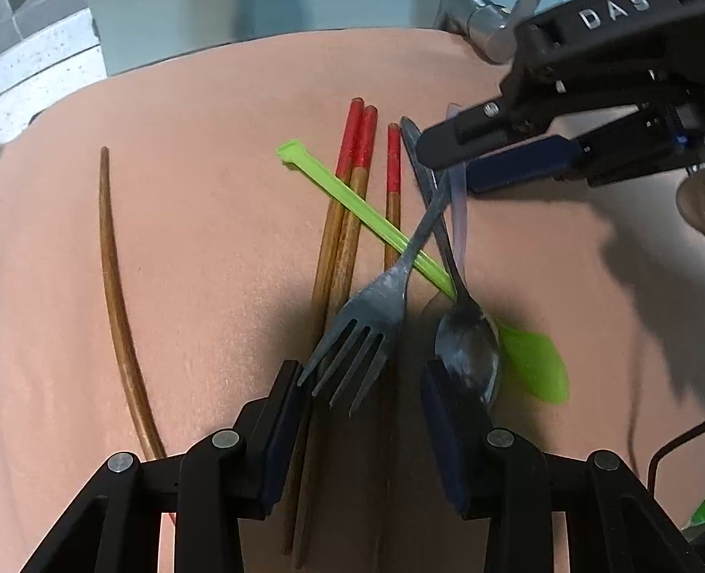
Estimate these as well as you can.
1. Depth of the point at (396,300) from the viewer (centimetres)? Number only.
15.6
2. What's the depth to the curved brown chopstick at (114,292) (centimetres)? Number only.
15.4
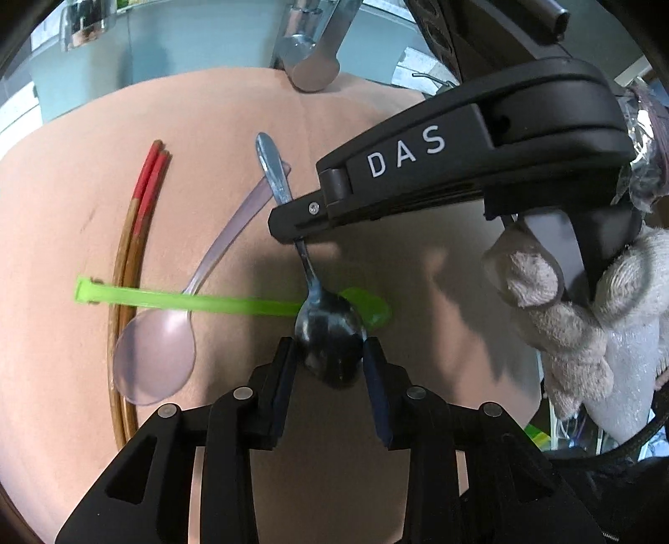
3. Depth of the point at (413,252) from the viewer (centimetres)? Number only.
17.6
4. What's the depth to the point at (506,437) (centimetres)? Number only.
5.1
